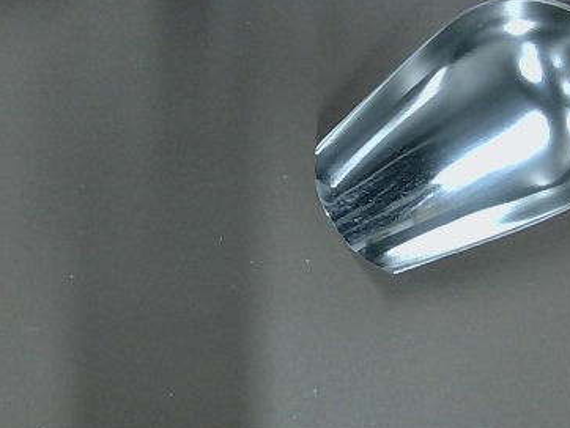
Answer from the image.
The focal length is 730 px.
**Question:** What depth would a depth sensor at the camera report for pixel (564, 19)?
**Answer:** about 30.6 centimetres

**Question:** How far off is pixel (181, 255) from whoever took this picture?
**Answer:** about 35.9 centimetres

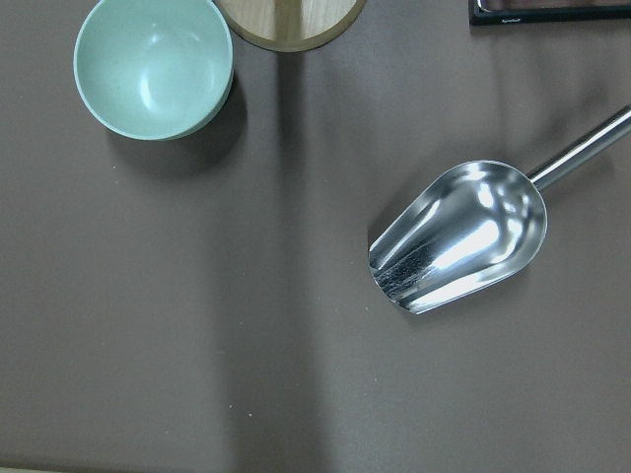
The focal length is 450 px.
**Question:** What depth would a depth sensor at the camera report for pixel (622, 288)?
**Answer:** about 38.7 centimetres

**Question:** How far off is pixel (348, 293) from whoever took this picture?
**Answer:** about 40.6 centimetres

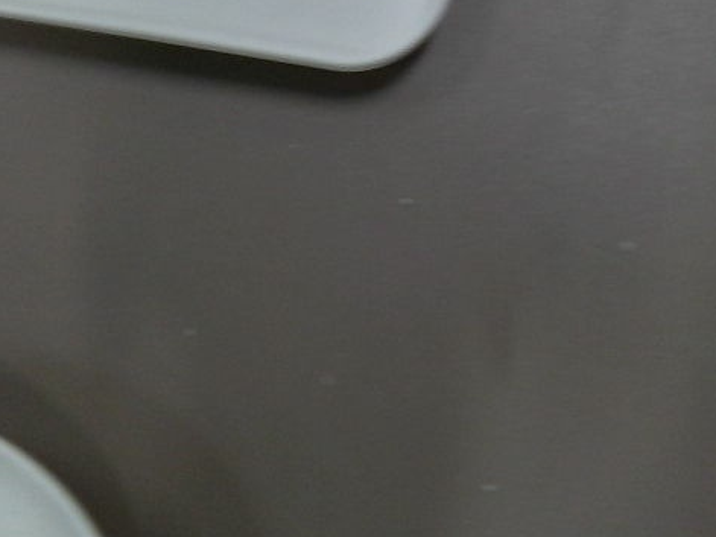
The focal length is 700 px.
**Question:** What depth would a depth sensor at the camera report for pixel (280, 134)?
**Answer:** about 25.7 centimetres

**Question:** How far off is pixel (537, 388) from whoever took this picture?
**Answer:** about 23.7 centimetres

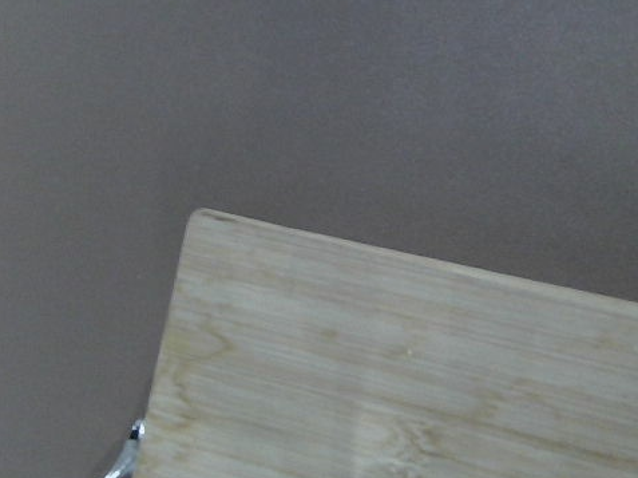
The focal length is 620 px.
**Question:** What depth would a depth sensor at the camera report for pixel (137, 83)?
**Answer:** about 20.9 centimetres

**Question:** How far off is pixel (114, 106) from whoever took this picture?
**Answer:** about 21.0 centimetres

